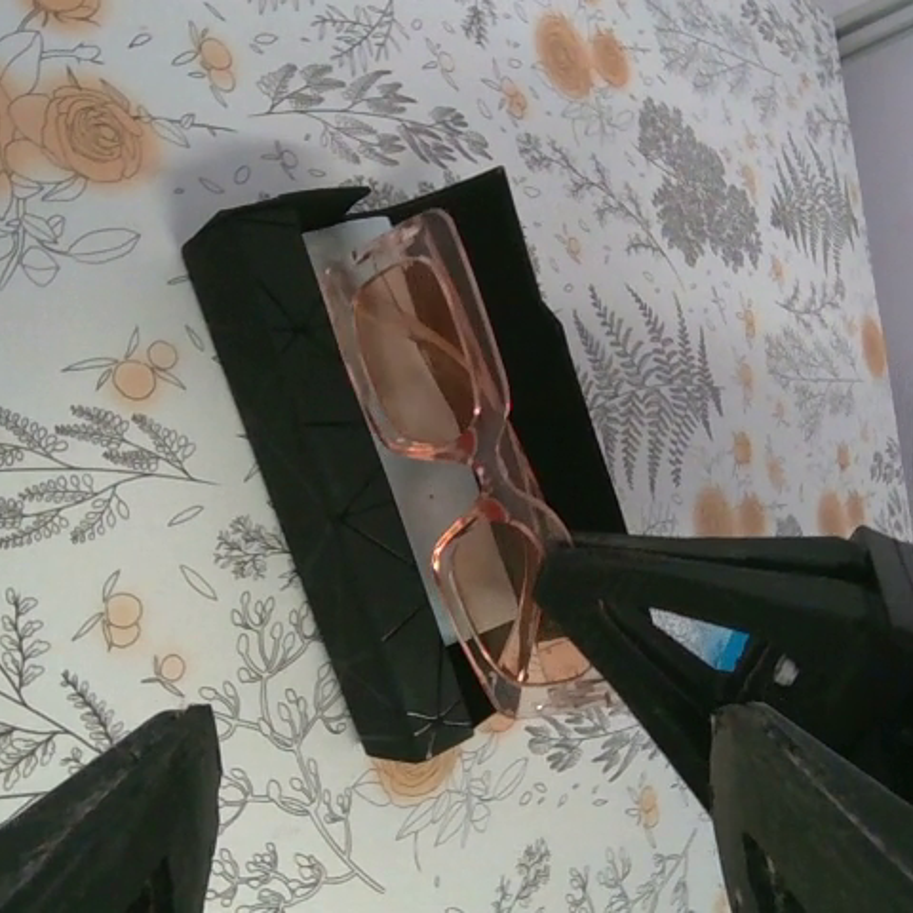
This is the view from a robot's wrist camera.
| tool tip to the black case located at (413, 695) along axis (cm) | 11 |
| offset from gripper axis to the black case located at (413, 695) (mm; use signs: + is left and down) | (13, 87) |
